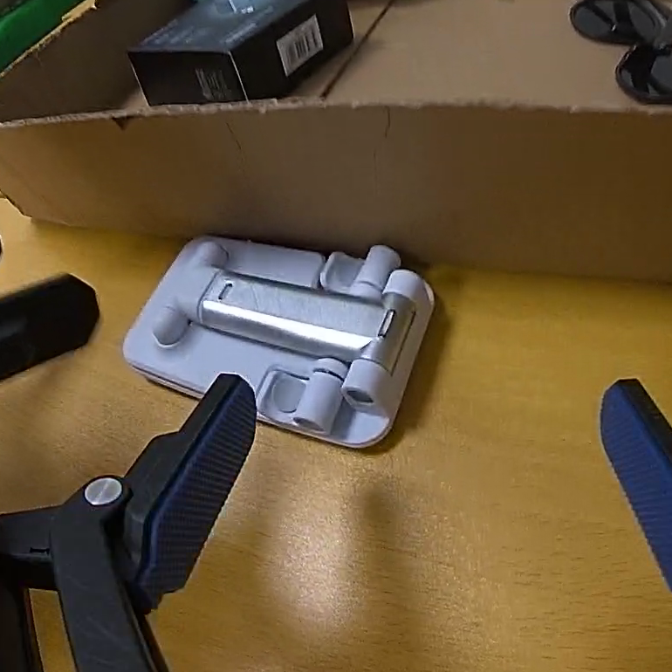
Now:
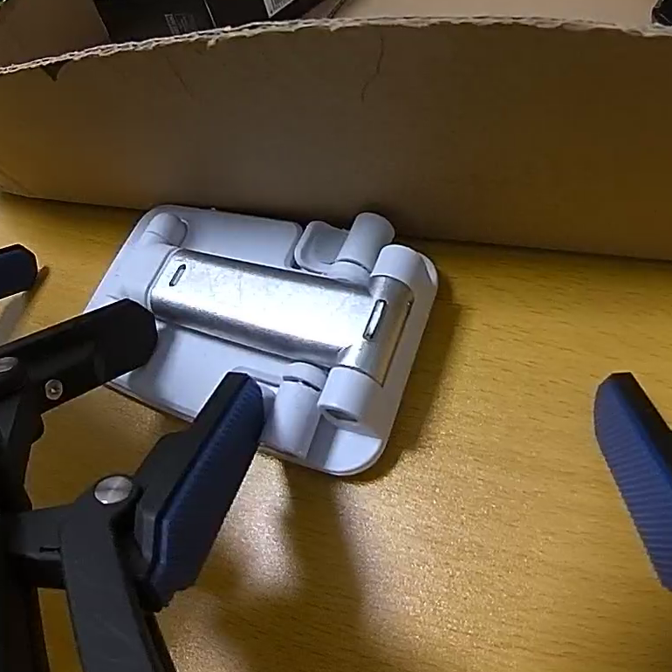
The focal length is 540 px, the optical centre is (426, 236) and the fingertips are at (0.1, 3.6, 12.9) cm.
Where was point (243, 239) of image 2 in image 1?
[278, 265]
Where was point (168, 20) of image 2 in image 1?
[199, 75]
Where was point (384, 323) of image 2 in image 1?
[393, 327]
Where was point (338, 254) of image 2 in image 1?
[356, 277]
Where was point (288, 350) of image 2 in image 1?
[316, 349]
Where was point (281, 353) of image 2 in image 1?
[310, 352]
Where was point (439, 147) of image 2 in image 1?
[435, 193]
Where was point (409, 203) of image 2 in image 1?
[410, 235]
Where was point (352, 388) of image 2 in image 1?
[369, 376]
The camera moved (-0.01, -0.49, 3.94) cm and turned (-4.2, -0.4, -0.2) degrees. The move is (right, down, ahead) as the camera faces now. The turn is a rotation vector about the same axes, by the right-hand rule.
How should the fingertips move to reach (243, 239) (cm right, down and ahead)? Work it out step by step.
In image 1: (278, 265)
Lens distortion: small
Without the rotation = (278, 265) rotated by (4.2, 0.4, 0.2) degrees = (282, 225)
Disparity in x = 282 - 243 = 39 px
Pixels from centre = 282 - 426 = -144 px
Depth = (focal length * move right - pixels from centre * move ahead) / disparity = (540 * (-0.01) - (-144) * 3.94) / 39 = (-5.4 - (-567.36)) / 39 = 561.96 / 39 = 14.4 cm
Right of the camera ≈ -5.1 cm
Down from the camera ≈ 0.1 cm
Offset = (right, down, depth) - fingertips = (-5.1, 0.1, 14.4) - (0.1, 3.6, 12.9) = (-5.2, -3.5, 1.5) cm
If I closed now, would that point be between the fingertips? no
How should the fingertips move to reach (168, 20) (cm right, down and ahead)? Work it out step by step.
In image 1: (199, 75)
Lens distortion: too large to triangulate
Depth by eye ≈ 21.1 cm
Right of the camera ≈ -11.7 cm
Down from the camera ≈ -9.8 cm
Offset = (right, down, depth) - fingertips = (-11.7, -9.8, 21.1) - (0.1, 3.6, 12.9) = (-11.8, -13.4, 8.2) cm
If I closed now, would that point be between the fingertips? no
